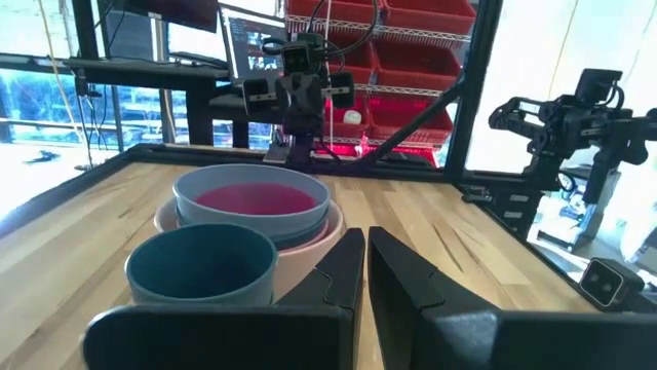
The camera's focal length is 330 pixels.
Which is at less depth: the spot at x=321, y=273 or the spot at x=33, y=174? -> The spot at x=321, y=273.
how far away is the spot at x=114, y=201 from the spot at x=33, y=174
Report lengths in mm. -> 2636 mm.
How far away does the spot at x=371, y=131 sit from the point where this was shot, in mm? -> 2603 mm.
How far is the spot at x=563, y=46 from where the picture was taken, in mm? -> 2976 mm.
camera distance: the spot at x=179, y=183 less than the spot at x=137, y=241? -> Yes.
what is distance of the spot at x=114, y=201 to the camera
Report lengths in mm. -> 530 mm.
